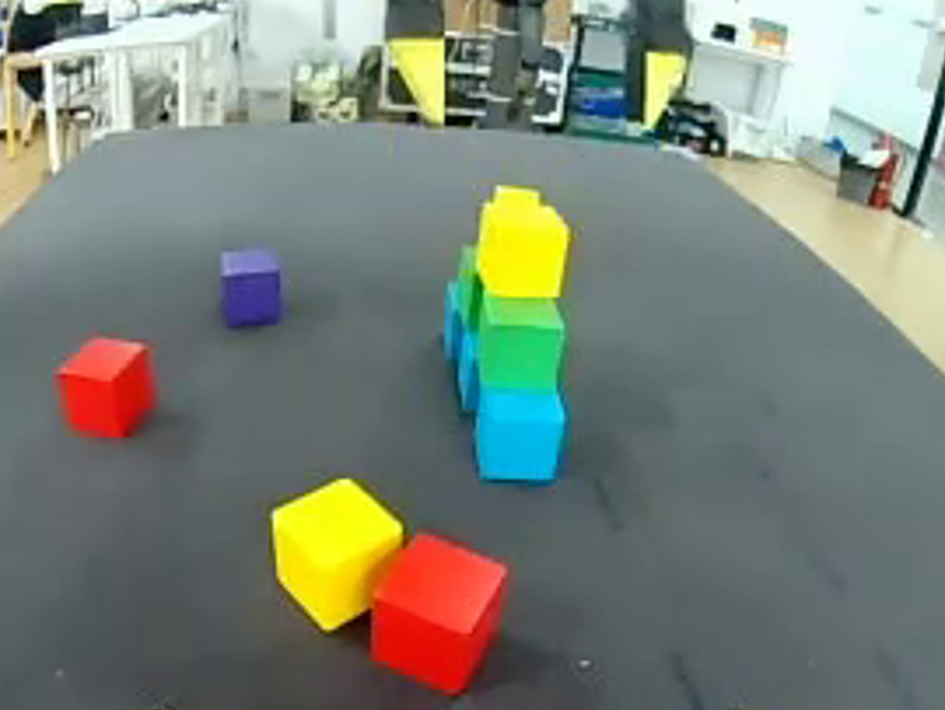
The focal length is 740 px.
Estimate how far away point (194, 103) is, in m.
2.431
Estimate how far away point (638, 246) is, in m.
0.526
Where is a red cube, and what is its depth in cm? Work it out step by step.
Position in the image: (439, 596)
Endpoints: (404, 673), (465, 551)
Apparent size = √((465 - 404)² + (673 - 551)²) = 136 px
Real size ≈ 4.1 cm
Depth = focal length × real size / apparent size = 740 × 4.1 / 136 = 22.3 cm
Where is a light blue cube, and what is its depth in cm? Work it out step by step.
Position in the image: (523, 421)
Endpoints: (521, 393), (521, 480)
Apparent size = 480 - 393 = 87 px
Real size ≈ 3.5 cm
Depth = focal length × real size / apparent size = 740 × 3.5 / 87 = 29.8 cm
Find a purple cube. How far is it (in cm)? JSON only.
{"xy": [243, 267], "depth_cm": 35.8}
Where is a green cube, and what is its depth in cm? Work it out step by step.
Position in the image: (523, 334)
Endpoints: (519, 299), (519, 389)
Apparent size = 389 - 299 = 90 px
Real size ≈ 3.6 cm
Depth = focal length × real size / apparent size = 740 × 3.6 / 90 = 29.6 cm
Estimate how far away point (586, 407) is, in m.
0.345
